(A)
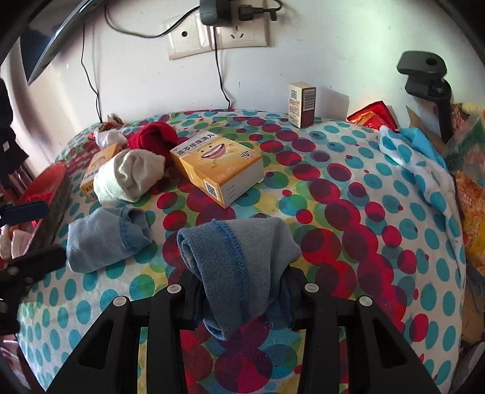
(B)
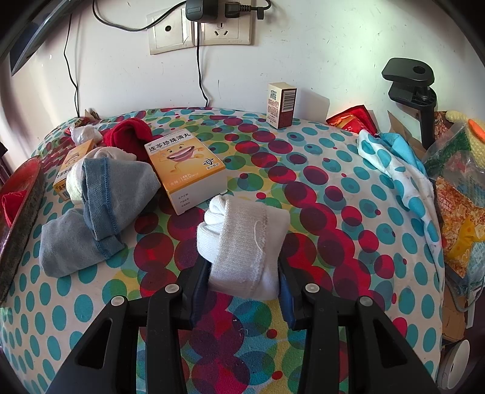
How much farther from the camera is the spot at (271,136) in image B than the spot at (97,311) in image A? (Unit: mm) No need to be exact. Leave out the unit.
124

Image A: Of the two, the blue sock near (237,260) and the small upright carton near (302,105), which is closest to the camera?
blue sock

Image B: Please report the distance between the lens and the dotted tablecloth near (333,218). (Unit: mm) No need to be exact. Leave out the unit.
150

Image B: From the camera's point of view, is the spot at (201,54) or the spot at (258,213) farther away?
spot at (201,54)

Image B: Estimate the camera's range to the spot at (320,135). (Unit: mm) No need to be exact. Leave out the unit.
240

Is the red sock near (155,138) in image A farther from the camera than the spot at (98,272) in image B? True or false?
True

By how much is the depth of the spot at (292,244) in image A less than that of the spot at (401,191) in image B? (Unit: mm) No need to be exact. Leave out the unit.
54

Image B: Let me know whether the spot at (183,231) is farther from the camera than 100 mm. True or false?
True

